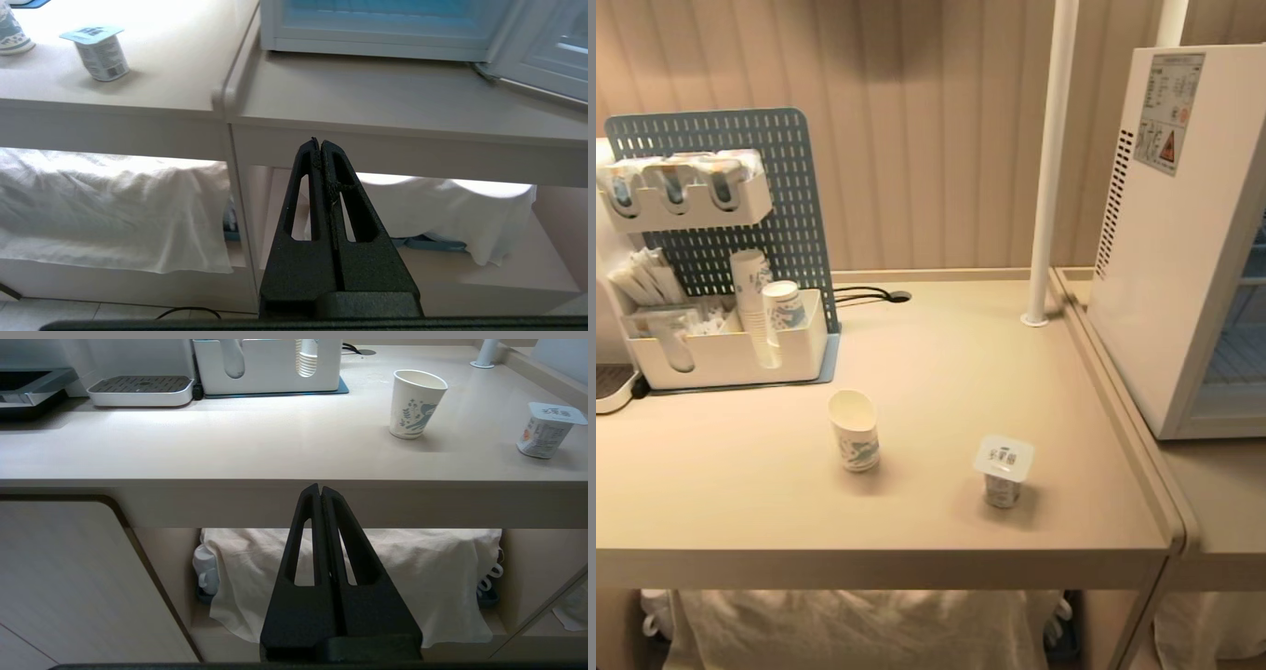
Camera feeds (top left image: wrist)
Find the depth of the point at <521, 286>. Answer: 76.3 centimetres.
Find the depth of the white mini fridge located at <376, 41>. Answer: 46.5 centimetres.
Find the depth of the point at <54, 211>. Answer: 76.0 centimetres.
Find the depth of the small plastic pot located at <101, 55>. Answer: 39.8 centimetres.
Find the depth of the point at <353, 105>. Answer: 41.0 centimetres.
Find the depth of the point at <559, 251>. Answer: 82.5 centimetres.
